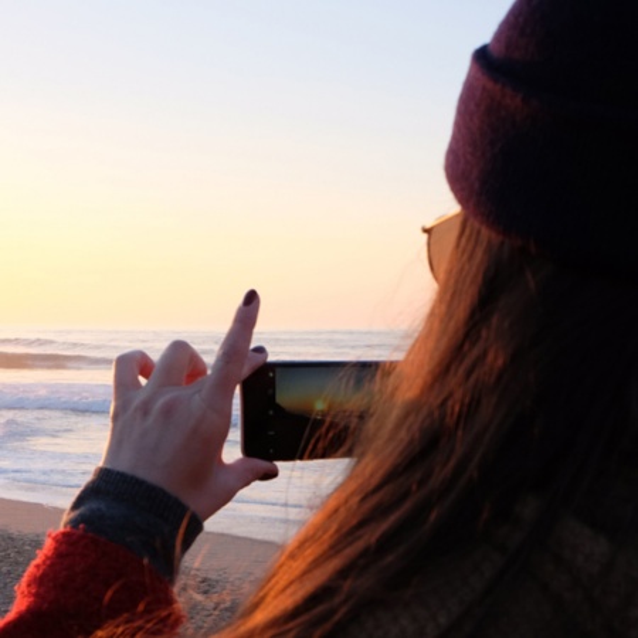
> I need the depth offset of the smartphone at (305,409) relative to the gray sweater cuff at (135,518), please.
Approximately 27.5 cm
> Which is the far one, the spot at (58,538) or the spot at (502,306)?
The spot at (58,538)
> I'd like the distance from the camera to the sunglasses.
Approximately 102.5 cm
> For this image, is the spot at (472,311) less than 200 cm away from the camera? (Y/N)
Y
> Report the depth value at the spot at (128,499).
Approximately 101.3 cm
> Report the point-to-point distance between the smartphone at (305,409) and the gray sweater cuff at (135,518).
Approximately 29.8 cm
